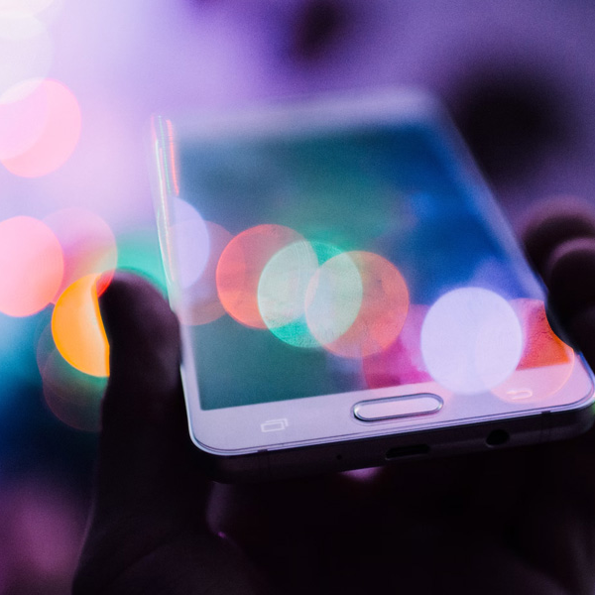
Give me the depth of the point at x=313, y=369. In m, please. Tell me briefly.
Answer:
About 0.189 meters from the camera.
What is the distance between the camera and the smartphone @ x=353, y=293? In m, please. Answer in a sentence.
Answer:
The camera is 0.203 meters from the smartphone @ x=353, y=293.
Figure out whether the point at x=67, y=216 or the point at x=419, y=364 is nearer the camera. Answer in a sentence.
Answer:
The closer one is the point at x=419, y=364.
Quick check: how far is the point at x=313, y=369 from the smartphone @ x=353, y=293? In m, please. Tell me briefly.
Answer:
0.023 meters or so.
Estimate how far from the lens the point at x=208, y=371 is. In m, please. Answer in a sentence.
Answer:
It's about 0.185 meters away.
